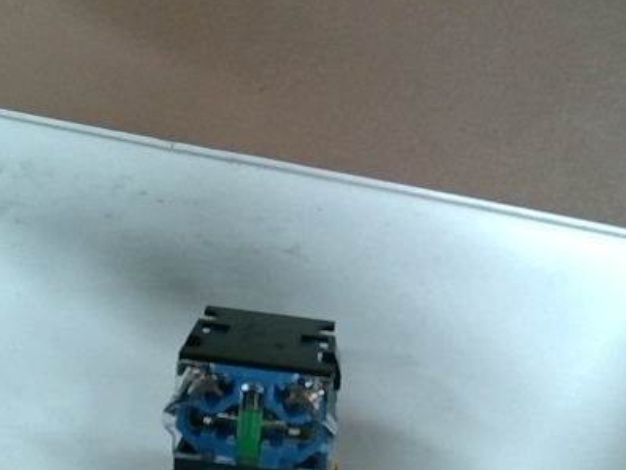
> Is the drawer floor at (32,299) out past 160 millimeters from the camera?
yep
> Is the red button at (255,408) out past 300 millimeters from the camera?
nope
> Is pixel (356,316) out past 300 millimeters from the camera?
nope
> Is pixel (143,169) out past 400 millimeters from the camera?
nope
